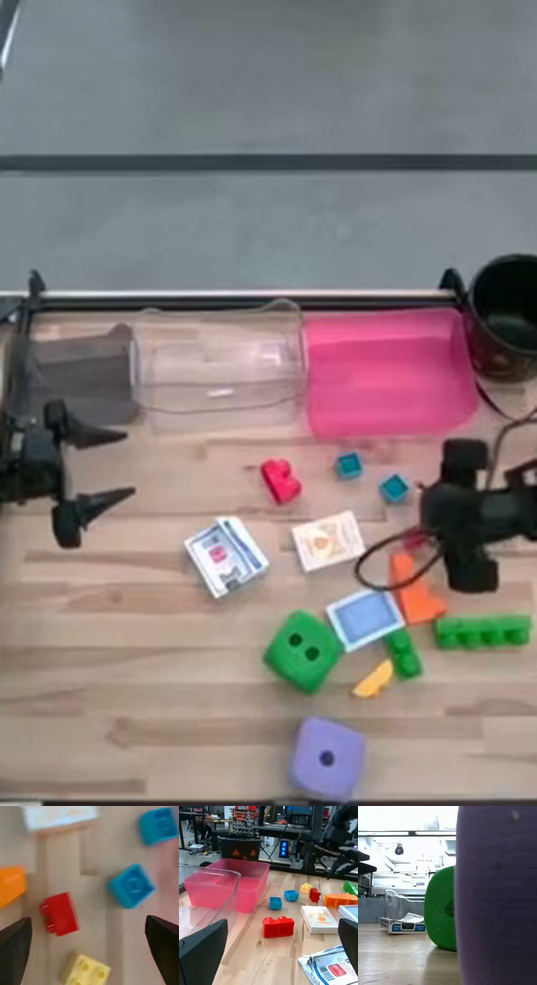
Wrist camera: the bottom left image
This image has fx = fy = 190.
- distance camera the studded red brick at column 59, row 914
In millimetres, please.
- around 158 millimetres
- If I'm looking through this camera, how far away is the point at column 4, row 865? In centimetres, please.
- around 17 centimetres
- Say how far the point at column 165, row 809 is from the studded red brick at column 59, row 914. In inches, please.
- around 6 inches
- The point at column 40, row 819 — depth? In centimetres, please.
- around 16 centimetres
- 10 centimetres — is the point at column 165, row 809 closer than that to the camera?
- no
